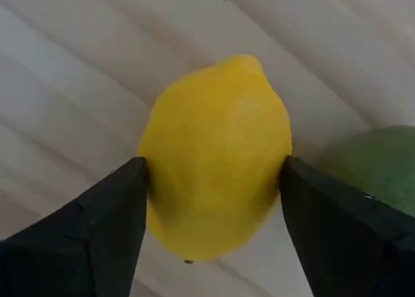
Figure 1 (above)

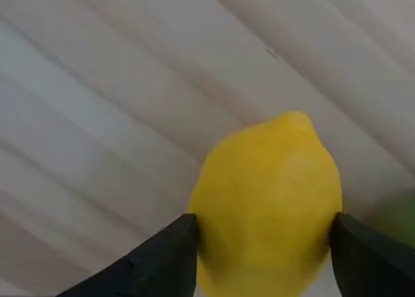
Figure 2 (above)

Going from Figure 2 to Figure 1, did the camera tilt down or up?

Down

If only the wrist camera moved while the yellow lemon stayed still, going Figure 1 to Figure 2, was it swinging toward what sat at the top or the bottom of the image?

The top

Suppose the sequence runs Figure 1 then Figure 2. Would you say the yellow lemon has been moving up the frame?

No

